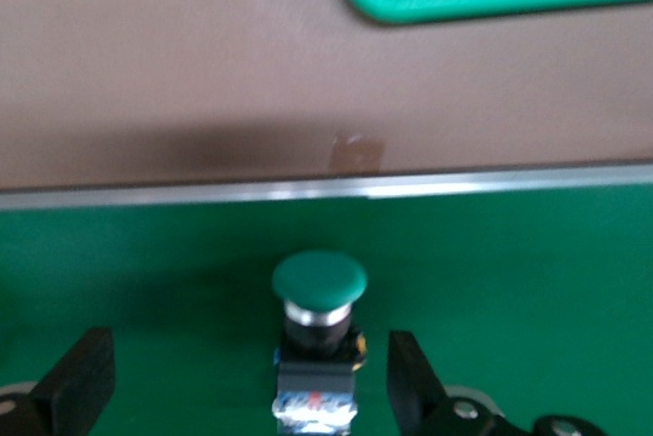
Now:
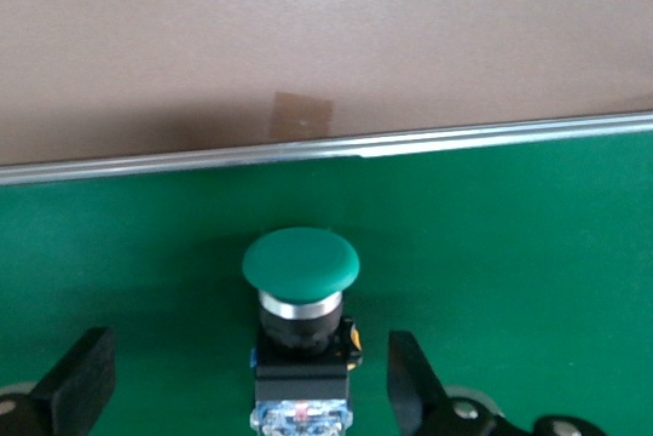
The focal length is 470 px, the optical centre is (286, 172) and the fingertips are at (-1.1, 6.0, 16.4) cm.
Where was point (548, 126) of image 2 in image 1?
[568, 170]
